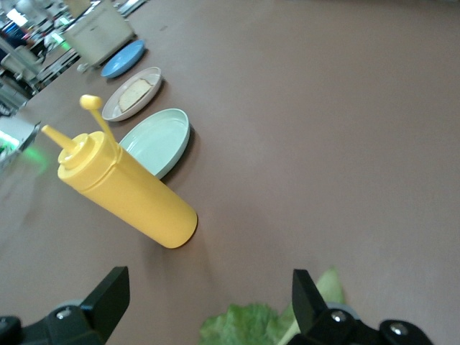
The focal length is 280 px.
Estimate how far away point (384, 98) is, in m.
0.34
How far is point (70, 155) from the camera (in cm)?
24.5
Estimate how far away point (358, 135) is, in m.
0.33
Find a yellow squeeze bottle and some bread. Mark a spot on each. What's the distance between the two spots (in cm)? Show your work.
Yellow squeeze bottle: pixel (96, 167), depth ≈ 24.5 cm
Bread: pixel (139, 88), depth ≈ 74.4 cm
Offset in the image plane ≈ 25.8 cm
Depth offset = 74.4 - 24.5 = 49.9 cm
Straight-line distance = √(offset in the image plane² + depth offset²) = √(25.8² + 49.9²) = 56.2 cm
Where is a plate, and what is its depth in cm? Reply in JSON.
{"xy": [157, 141], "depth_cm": 54.4}
